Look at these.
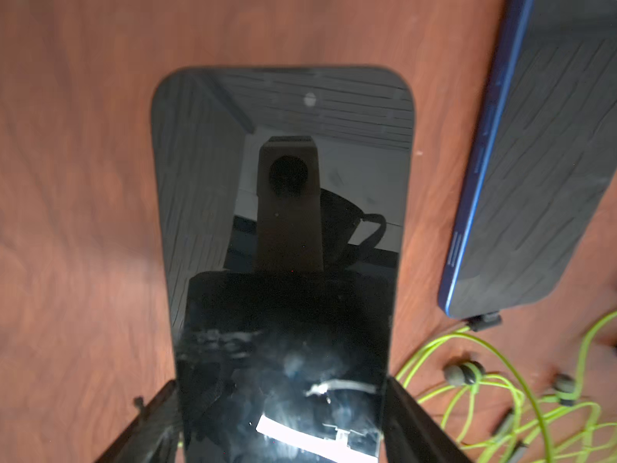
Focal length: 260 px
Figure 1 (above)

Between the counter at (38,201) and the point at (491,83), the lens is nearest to the counter at (38,201).
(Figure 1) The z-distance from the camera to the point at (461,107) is 116 mm.
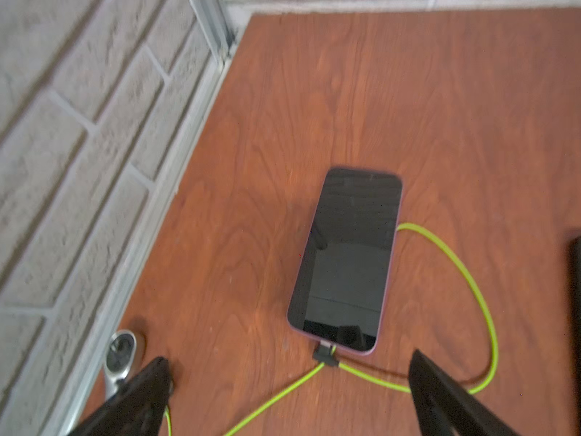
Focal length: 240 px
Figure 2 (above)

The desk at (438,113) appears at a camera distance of 254 mm.
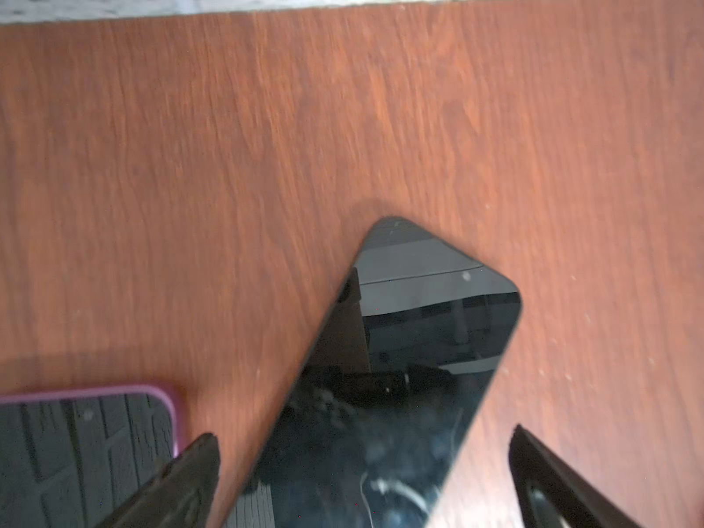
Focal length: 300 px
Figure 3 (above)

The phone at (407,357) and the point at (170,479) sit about 89 mm from each other.
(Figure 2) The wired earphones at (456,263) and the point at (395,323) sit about 68 mm from each other.
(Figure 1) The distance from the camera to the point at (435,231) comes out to 140 mm.
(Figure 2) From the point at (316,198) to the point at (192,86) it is 243 mm.
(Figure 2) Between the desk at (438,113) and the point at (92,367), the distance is 422 mm.
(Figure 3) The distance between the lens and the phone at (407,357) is 128 mm.
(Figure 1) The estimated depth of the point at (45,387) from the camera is 116 mm.
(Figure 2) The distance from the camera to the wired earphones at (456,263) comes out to 197 mm.
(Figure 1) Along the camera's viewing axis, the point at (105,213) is 93 mm out.
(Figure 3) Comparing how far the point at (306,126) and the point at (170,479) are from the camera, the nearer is the point at (170,479).
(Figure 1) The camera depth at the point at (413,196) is 127 mm.
